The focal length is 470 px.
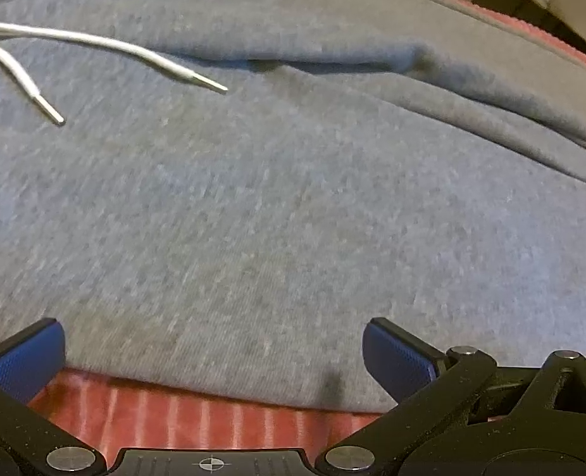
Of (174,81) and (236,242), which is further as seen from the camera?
(174,81)

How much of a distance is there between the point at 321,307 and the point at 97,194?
0.115 m

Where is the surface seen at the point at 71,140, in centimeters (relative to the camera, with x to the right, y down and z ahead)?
(-11.3, -5.0, 22.5)

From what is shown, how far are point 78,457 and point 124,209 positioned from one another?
0.162m

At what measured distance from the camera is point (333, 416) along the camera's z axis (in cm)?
19.0

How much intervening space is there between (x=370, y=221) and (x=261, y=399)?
0.366 feet

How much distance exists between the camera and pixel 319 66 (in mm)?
321

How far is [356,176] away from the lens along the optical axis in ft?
0.867

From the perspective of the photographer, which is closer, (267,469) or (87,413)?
(267,469)

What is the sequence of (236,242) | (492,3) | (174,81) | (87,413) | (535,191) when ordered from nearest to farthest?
(87,413), (236,242), (174,81), (535,191), (492,3)

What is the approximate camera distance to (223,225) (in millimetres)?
220

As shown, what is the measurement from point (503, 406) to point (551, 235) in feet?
0.838

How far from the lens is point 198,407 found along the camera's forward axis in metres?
0.176

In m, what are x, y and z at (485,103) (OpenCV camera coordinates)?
(0.164, -0.108, 0.368)

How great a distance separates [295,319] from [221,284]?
0.035 m

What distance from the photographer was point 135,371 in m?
0.169

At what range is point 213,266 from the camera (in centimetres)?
20.6

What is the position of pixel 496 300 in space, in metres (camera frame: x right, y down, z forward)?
(0.113, 0.035, 0.247)

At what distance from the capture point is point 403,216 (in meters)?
0.259

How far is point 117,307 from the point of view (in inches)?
7.11

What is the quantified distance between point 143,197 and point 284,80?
0.135 m

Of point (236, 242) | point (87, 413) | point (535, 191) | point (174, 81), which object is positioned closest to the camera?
point (87, 413)
